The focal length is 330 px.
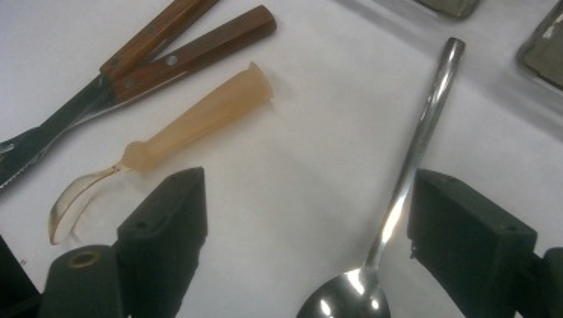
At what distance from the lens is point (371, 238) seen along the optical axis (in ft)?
0.482

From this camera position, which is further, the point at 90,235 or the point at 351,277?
the point at 90,235

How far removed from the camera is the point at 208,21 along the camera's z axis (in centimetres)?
20.2

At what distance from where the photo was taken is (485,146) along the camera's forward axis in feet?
0.512

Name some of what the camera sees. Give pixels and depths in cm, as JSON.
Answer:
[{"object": "white tabletop", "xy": [314, 137], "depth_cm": 16.7}, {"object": "steel spoon", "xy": [389, 235], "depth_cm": 14.7}]

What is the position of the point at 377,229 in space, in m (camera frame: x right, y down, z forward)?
(0.043, 0.032, 0.148)

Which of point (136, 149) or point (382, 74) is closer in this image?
point (136, 149)

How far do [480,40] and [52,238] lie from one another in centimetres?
23.3

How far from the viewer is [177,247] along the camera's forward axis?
0.245 ft

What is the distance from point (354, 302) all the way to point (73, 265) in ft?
0.330

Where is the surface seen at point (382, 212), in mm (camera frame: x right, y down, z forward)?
(46, 25, 151)

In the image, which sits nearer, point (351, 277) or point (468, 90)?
point (351, 277)

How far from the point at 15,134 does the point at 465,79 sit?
250 millimetres

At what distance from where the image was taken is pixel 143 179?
16.9 cm

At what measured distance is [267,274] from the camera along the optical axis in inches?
5.75

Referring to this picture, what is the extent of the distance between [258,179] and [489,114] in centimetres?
11.8

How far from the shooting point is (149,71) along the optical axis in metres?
0.180

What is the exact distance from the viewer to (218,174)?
16.6 centimetres
